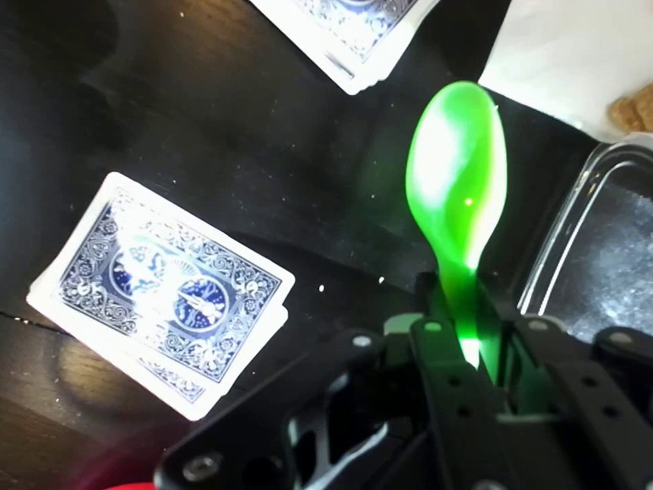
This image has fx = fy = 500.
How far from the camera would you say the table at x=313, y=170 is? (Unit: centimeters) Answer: About 22.3 cm
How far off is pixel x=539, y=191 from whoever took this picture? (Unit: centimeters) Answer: About 23.0 cm
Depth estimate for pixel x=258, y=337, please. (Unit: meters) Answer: About 0.229 m
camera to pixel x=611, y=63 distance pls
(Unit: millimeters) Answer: About 224 mm
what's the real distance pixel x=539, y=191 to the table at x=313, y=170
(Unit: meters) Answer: About 0.107 m
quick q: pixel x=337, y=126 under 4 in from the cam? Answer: No
